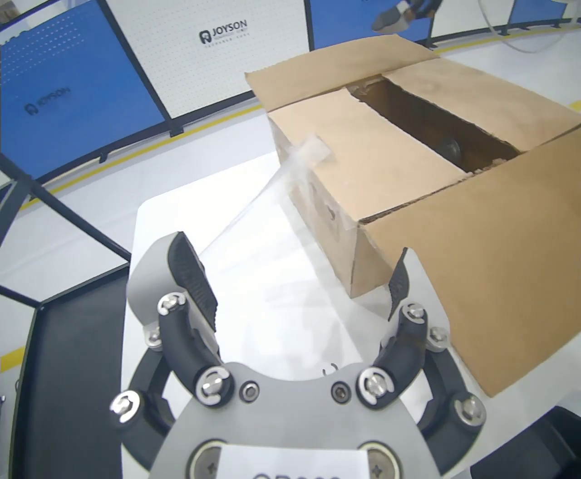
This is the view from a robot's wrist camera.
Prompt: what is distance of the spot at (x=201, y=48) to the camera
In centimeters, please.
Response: Depth: 167.7 cm.

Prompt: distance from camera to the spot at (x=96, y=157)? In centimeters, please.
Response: Roughly 183.7 cm from the viewpoint.

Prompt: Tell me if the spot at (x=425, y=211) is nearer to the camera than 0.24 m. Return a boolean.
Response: true

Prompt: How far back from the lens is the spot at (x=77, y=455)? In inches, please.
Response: The depth is 15.2 in.

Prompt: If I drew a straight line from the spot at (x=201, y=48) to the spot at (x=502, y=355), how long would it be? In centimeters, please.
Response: Just about 242.6 cm.

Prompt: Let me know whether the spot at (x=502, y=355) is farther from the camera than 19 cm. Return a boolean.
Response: false

